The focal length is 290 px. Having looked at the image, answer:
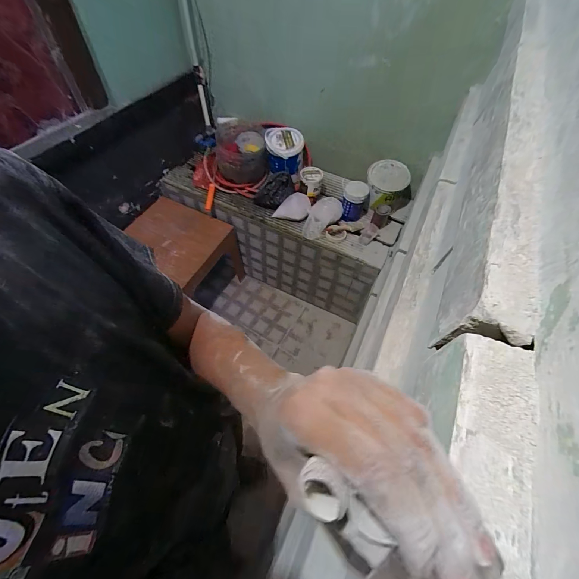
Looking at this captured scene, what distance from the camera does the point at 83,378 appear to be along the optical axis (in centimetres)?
20.6

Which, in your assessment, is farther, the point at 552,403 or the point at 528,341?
the point at 528,341

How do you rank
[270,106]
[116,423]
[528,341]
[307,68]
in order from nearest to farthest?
[528,341], [116,423], [307,68], [270,106]

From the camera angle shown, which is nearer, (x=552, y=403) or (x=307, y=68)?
(x=552, y=403)

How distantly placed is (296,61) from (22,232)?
140.1cm

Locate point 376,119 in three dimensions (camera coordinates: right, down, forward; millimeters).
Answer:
(409, -799, 1370)

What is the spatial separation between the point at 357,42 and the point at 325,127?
427 mm

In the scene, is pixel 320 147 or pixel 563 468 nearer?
pixel 563 468

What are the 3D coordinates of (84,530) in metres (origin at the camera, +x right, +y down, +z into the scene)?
(-0.141, 0.166, 0.201)

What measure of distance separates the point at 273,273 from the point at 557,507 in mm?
1554

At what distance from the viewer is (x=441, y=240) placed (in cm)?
62.7

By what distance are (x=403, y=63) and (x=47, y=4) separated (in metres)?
1.145

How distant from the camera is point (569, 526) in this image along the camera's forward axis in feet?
0.421

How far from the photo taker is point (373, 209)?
134.3 cm

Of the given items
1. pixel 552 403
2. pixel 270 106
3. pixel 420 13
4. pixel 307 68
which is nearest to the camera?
pixel 552 403

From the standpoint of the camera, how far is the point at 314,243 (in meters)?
1.316

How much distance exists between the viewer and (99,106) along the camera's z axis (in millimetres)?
1053

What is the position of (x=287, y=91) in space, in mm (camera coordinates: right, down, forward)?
(-8, -936, 1378)

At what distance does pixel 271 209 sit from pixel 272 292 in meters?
0.547

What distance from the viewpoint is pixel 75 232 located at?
0.231 metres

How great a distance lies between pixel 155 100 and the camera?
4.317 feet

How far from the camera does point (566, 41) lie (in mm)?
391

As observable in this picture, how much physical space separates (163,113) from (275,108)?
0.537 meters
